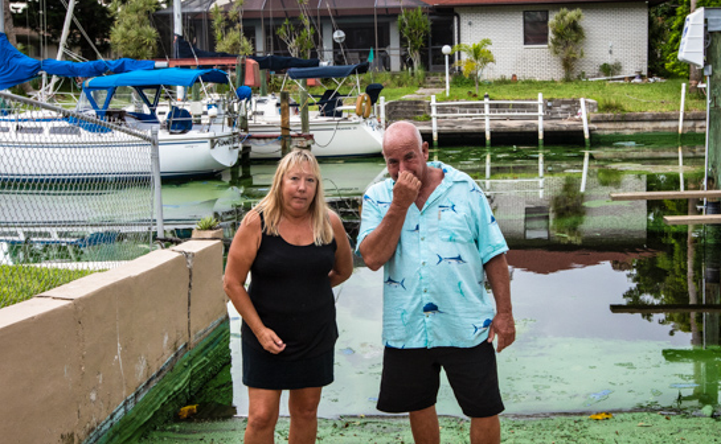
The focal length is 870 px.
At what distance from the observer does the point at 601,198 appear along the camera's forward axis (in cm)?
1753

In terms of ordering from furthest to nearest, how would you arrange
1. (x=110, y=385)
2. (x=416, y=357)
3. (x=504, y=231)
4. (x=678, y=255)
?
(x=504, y=231) → (x=678, y=255) → (x=110, y=385) → (x=416, y=357)

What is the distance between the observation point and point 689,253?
1200 centimetres

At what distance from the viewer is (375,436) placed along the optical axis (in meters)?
5.85

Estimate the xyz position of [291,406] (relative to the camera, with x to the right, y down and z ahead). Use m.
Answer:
(-0.31, 0.84, 3.96)

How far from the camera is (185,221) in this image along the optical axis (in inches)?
667

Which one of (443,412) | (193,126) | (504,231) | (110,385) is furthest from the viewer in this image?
(193,126)

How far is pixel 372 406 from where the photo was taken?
6.60 m

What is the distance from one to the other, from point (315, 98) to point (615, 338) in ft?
84.1

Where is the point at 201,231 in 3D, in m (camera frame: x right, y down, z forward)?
(-1.51, 0.10, 8.32)

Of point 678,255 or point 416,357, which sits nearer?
point 416,357

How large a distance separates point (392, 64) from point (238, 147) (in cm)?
1552

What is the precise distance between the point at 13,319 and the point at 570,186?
16.9m

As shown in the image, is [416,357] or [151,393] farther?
[151,393]

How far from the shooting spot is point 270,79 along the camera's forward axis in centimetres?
3514

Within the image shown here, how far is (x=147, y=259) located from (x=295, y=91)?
2788 cm

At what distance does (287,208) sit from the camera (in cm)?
387

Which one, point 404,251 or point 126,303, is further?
point 126,303

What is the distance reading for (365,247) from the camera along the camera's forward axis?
3712mm

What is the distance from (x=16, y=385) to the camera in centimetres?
401

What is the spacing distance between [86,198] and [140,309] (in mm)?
1636

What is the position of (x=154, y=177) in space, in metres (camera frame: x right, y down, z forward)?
(-1.95, -0.42, 8.30)

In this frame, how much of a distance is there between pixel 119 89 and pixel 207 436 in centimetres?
2346
